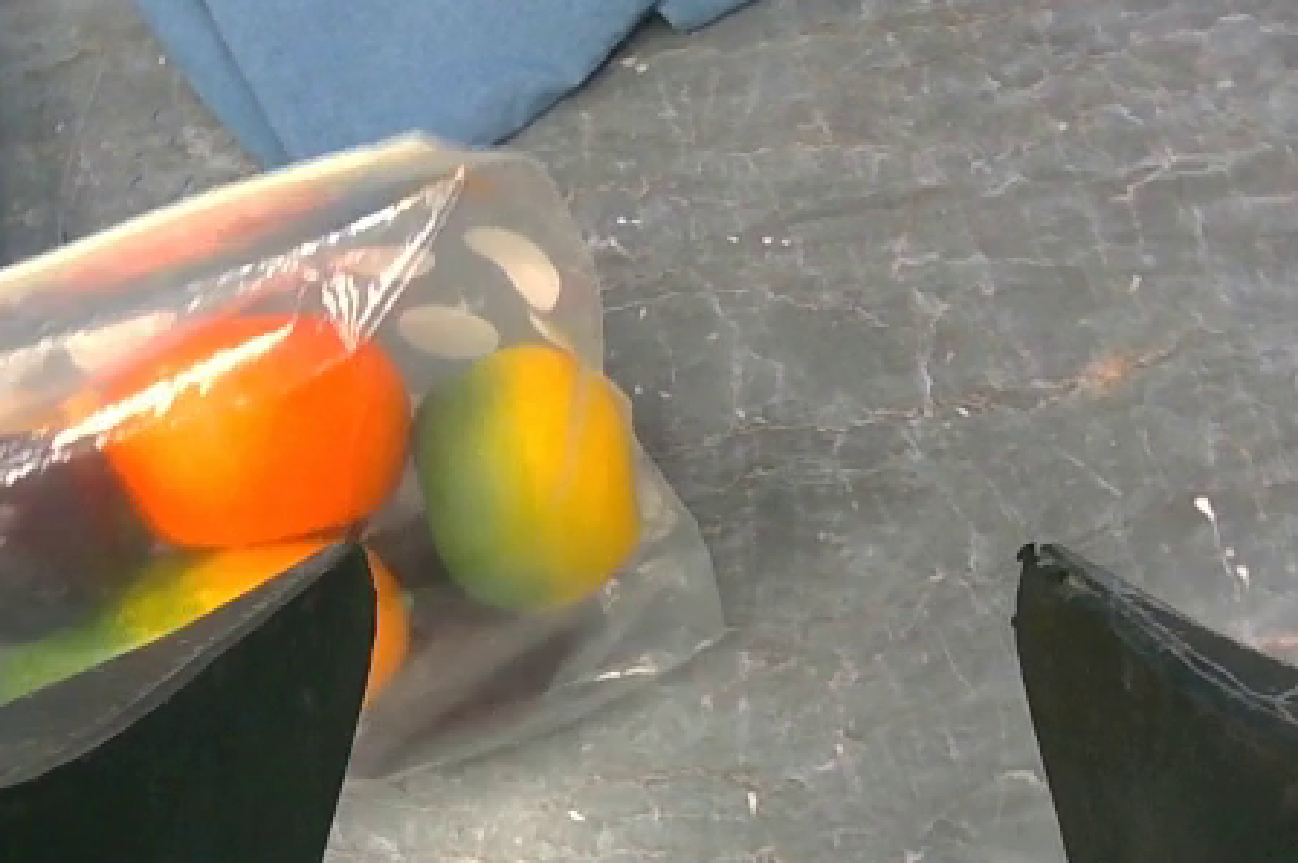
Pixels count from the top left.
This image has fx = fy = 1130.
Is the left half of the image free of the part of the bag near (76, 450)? no
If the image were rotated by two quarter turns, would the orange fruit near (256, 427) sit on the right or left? right
